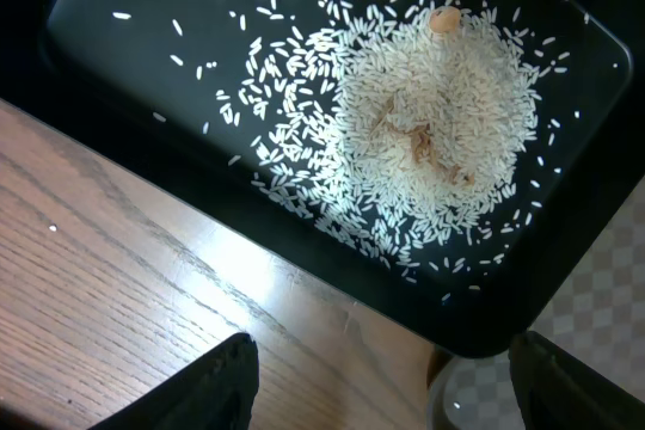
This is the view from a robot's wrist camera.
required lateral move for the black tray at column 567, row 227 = Right
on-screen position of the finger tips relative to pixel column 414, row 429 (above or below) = Above
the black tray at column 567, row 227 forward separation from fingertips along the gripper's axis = 10.7 cm
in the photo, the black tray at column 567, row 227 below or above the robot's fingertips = Above
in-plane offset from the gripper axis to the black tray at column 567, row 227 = Right 9.7 cm, down 2.1 cm
